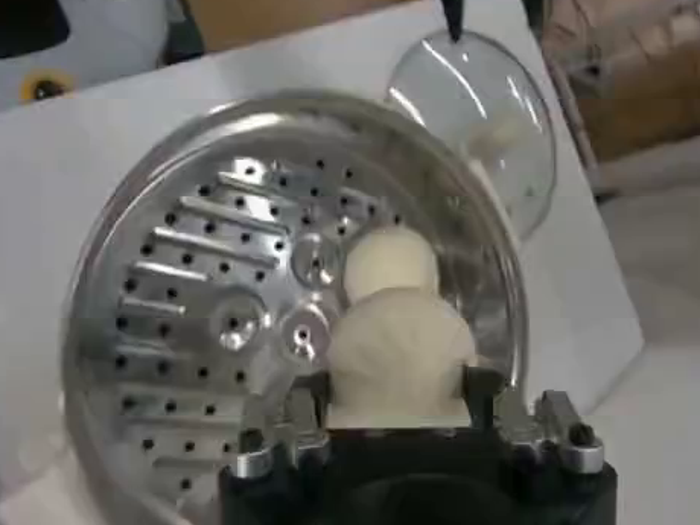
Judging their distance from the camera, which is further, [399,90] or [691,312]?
[691,312]

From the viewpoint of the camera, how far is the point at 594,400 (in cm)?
70.7

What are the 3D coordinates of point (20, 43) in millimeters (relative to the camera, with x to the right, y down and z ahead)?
(-538, -358, 833)

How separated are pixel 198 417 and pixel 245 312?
72 millimetres

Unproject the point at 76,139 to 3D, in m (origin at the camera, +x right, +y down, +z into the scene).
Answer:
(-0.234, -0.106, 0.436)

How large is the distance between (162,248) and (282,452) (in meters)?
0.223

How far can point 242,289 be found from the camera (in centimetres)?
33.9

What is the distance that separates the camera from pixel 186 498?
310mm

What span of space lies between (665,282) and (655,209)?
1.306 feet

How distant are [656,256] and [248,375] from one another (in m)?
1.127

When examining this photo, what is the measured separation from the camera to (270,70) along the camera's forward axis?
525 millimetres

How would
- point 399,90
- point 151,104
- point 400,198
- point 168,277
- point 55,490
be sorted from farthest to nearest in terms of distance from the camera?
point 399,90 → point 151,104 → point 400,198 → point 168,277 → point 55,490

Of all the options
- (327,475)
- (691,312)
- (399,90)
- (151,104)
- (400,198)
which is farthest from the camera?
(691,312)

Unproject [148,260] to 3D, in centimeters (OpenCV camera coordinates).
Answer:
(-12.4, -0.1, 31.2)

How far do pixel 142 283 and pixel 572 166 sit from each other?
2.127 ft

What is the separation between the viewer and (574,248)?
2.350ft

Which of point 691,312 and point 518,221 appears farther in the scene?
point 691,312

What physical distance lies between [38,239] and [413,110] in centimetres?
41.5

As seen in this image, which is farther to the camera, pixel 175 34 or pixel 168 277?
pixel 175 34

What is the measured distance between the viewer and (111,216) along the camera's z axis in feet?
0.931

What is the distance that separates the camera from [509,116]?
0.671m

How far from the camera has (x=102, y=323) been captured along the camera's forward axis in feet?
0.963

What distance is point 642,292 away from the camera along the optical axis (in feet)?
3.234
